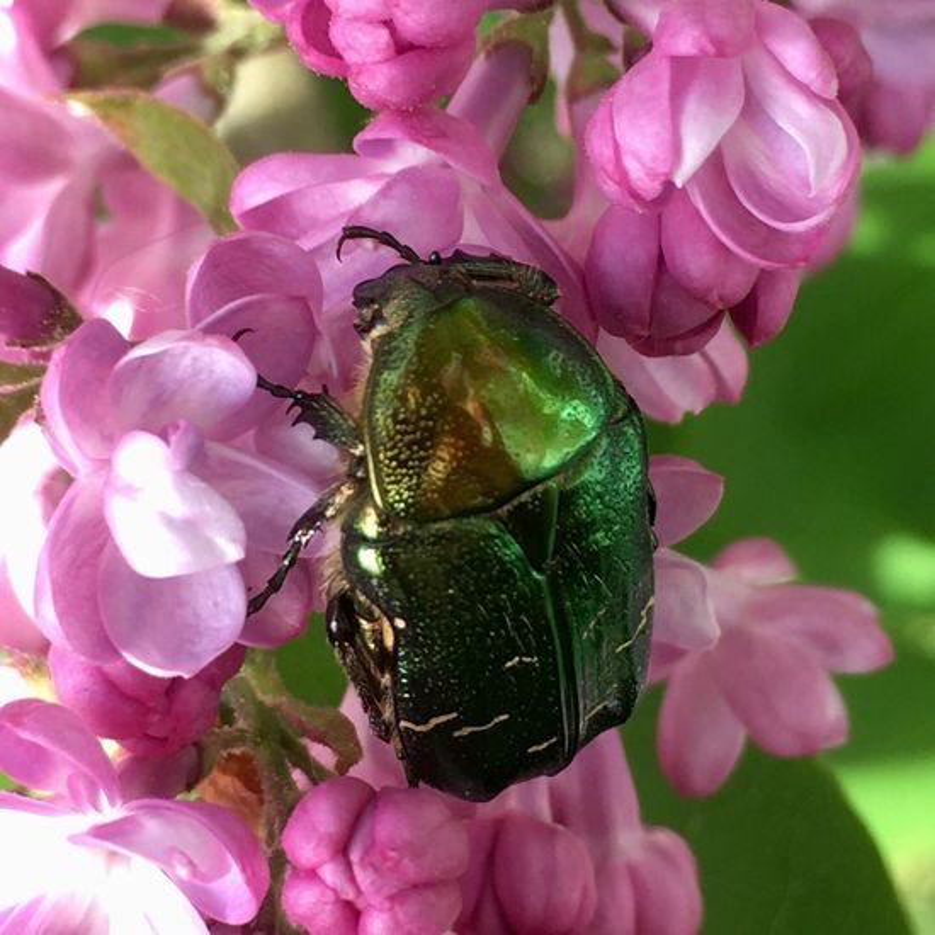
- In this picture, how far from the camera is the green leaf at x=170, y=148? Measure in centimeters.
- 10.2 centimeters.
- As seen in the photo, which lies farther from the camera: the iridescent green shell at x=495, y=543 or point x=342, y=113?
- Point x=342, y=113.
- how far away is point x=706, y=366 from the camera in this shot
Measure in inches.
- 4.1 inches.
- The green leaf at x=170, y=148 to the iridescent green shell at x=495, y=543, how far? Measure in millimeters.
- 22 millimeters.
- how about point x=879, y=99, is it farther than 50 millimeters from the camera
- Yes.
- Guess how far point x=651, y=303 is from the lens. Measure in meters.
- 0.094 meters.
